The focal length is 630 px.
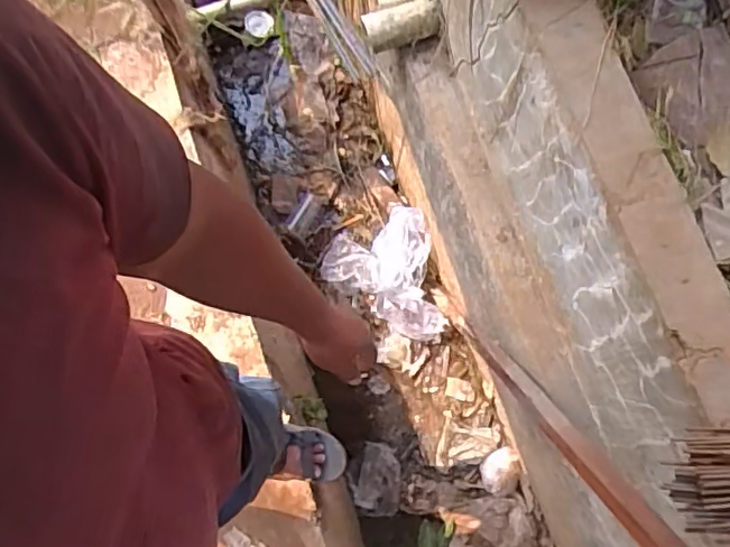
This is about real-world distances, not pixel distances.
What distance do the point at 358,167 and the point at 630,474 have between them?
1295 mm

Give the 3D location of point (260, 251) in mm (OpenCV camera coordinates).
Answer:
(-85, -18, 517)

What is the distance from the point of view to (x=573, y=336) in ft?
4.362

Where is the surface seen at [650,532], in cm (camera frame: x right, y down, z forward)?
(43.8, 39.7, 93.9)

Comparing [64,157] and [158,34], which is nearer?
[64,157]

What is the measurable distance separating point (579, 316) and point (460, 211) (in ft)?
1.404

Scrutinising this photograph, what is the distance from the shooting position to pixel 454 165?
1534 millimetres

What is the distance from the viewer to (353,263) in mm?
1946

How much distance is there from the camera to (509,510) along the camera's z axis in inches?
68.60

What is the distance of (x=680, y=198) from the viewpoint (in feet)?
3.202

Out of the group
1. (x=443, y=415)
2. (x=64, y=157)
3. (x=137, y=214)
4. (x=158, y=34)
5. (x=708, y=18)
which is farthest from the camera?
(x=443, y=415)

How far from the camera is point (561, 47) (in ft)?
3.497

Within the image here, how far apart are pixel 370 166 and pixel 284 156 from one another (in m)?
0.295

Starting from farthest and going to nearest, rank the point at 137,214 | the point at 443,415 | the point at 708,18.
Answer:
the point at 443,415, the point at 708,18, the point at 137,214

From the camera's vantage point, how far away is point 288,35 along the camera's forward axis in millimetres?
2200

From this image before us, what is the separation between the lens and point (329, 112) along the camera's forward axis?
2.191 m

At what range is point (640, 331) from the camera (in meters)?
1.031

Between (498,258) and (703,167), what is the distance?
1.725 feet

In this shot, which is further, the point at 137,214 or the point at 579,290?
the point at 579,290

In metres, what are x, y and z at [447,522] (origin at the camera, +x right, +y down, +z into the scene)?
(0.236, 0.708, 1.765)

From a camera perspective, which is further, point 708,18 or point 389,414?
point 389,414

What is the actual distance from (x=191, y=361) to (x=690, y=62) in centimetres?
100.8

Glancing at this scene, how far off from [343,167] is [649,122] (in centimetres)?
124.5
